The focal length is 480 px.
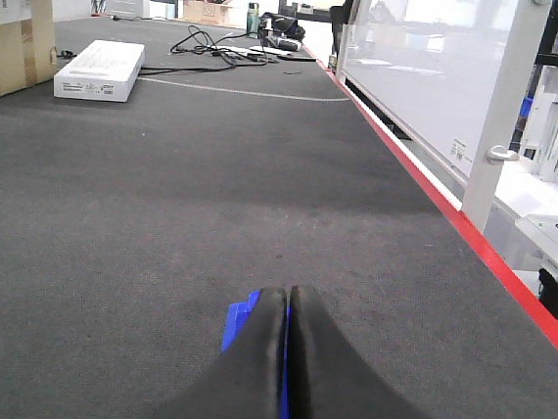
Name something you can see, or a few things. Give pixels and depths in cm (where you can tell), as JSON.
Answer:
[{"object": "block", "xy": [239, 323]}, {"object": "white frame post", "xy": [504, 101], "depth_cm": 61.5}]

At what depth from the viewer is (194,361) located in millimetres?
355

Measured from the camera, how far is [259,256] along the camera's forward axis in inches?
19.80

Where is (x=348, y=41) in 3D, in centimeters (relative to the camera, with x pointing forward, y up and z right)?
(174.3, 60.9, 25.4)

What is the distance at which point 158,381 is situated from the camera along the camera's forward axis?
335mm

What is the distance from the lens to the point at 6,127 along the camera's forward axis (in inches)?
31.31

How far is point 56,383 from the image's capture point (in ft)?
1.065

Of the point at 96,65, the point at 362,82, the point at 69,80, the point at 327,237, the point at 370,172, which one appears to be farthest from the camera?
the point at 362,82

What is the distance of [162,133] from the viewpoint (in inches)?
34.00

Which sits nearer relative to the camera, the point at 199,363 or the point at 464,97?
the point at 199,363

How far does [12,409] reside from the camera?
30.2 cm

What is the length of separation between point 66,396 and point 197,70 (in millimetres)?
1325

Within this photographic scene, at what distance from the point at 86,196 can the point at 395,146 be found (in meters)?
0.600

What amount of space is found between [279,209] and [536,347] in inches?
12.74

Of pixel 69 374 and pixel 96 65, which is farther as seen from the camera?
pixel 96 65

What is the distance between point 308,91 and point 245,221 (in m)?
0.904

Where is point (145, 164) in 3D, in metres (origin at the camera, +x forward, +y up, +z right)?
(0.713, 0.065, -0.195)

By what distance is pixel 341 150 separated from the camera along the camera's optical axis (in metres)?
0.890
